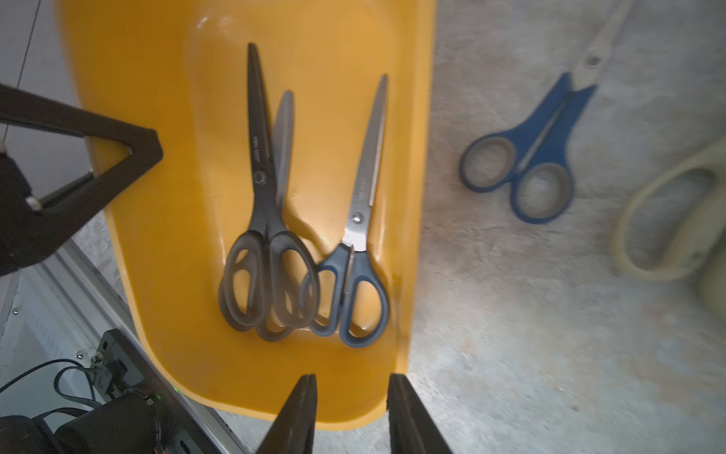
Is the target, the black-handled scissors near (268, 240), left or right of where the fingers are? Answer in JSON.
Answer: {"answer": "left"}
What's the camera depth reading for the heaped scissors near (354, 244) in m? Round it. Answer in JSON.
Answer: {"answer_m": 0.17}
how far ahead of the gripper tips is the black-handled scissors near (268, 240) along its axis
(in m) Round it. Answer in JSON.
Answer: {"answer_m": 0.10}
